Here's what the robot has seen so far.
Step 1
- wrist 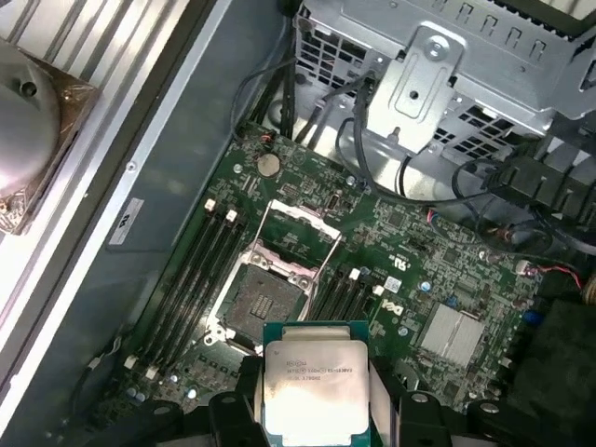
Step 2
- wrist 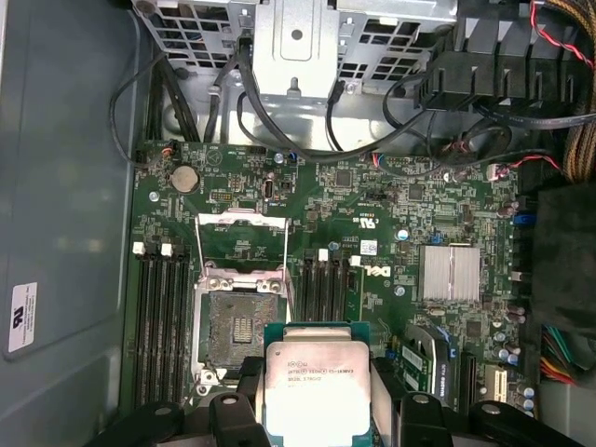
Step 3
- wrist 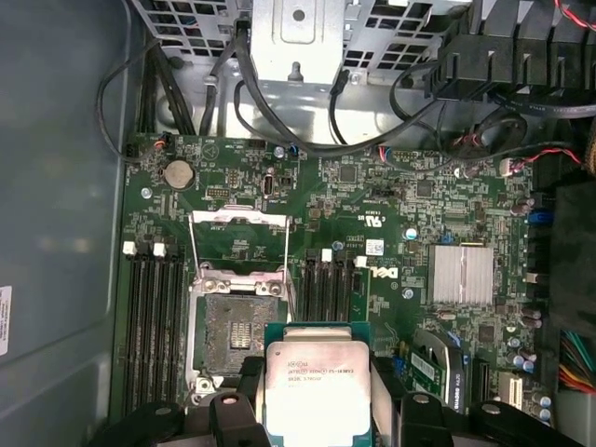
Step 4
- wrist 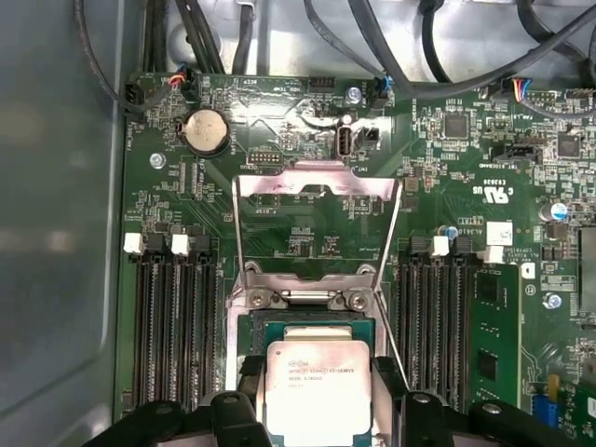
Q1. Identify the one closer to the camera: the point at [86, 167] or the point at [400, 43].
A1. the point at [86, 167]

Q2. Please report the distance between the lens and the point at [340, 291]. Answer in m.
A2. 0.173 metres

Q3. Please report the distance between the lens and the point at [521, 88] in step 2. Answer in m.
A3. 0.222 metres

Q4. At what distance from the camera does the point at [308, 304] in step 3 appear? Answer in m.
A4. 0.267 metres

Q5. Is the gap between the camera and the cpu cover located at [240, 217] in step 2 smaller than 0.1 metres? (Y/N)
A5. N

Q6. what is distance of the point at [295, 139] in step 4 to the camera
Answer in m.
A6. 0.180 metres

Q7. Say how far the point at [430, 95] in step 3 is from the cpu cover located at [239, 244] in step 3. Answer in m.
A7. 0.162 metres

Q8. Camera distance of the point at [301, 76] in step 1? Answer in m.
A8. 0.344 metres

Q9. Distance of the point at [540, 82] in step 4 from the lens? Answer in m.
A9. 0.195 metres

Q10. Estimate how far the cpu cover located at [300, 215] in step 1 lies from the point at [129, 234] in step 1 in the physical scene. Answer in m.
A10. 0.120 metres

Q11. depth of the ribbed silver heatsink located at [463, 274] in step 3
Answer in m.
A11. 0.264 metres

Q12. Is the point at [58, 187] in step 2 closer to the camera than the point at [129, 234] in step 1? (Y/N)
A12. Y

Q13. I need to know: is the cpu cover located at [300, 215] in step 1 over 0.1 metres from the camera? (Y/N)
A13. Y

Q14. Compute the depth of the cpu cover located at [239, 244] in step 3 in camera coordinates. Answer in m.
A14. 0.269 metres

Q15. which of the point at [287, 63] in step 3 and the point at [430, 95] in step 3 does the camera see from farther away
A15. the point at [430, 95] in step 3

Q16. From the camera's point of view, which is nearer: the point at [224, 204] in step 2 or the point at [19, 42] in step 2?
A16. the point at [19, 42] in step 2

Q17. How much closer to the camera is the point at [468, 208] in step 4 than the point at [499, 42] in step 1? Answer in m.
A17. 0.072 metres

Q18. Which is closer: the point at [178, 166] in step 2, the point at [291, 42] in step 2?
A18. the point at [291, 42] in step 2

